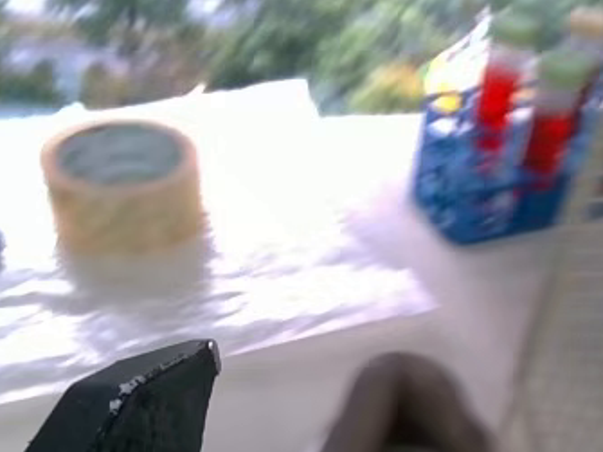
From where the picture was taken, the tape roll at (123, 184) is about 41.8 cm away.
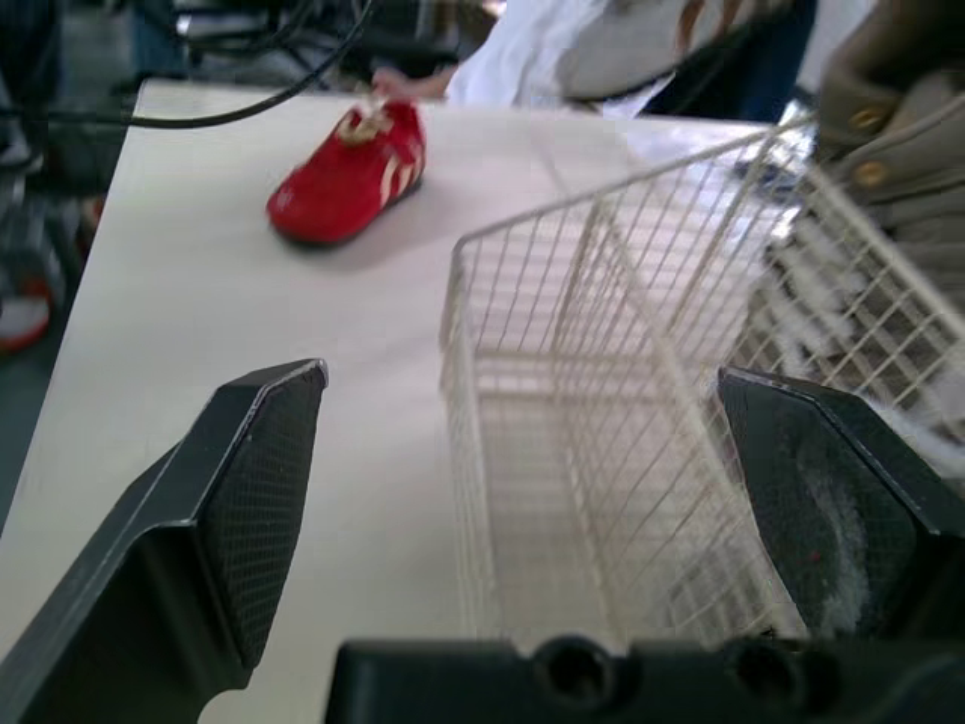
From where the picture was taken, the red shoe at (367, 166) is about 44.8 cm away.
